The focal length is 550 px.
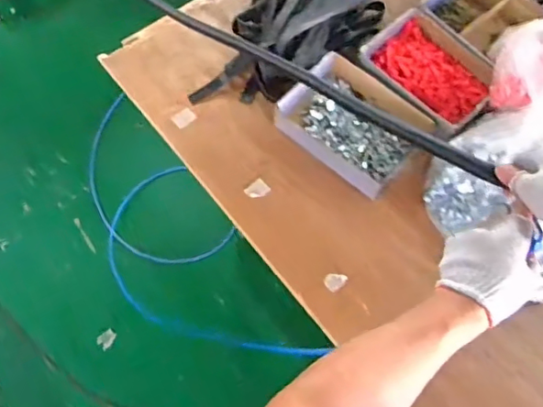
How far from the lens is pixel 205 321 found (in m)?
1.68

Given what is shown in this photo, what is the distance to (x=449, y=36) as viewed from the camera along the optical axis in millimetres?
1075

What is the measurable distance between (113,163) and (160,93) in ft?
2.56

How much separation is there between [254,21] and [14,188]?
1.06 metres

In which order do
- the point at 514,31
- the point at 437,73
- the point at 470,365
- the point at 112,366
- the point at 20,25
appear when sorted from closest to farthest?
the point at 470,365 < the point at 514,31 < the point at 437,73 < the point at 112,366 < the point at 20,25

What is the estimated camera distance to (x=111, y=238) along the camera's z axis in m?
1.67

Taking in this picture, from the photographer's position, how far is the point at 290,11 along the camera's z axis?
41.16 inches

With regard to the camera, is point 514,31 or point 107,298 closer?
point 514,31

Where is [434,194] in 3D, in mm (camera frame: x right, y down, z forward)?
(287, -15, 975)

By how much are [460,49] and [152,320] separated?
1.08 m

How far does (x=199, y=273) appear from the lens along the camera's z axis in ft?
5.50

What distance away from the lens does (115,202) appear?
1768mm

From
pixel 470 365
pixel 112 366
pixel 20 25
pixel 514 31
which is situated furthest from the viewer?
pixel 20 25

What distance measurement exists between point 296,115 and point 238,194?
0.19 m

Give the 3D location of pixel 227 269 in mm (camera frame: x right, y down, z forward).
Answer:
(-131, 200, 1660)

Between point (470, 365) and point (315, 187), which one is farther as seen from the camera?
point (315, 187)

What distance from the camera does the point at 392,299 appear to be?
2.993 ft

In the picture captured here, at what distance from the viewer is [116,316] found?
157.9 centimetres

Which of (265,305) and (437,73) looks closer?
(437,73)

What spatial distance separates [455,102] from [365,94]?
167 mm

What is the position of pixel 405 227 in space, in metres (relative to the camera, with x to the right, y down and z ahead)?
(0.230, 0.042, 0.947)

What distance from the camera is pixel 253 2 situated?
1120mm

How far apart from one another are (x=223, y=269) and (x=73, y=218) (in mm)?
492
